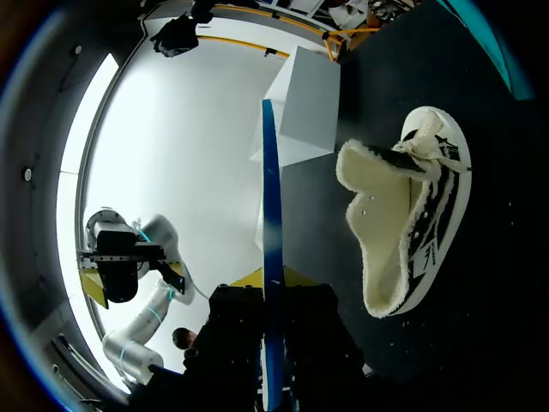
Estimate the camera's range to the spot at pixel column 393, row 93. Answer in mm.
226 millimetres
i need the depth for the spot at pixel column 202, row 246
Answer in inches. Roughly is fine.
57 inches
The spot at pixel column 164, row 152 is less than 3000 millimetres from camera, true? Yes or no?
Yes
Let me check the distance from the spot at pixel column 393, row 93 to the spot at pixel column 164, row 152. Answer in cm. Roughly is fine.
159 centimetres
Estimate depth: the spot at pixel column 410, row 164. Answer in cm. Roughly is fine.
11 centimetres
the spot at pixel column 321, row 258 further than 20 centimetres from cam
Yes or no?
Yes
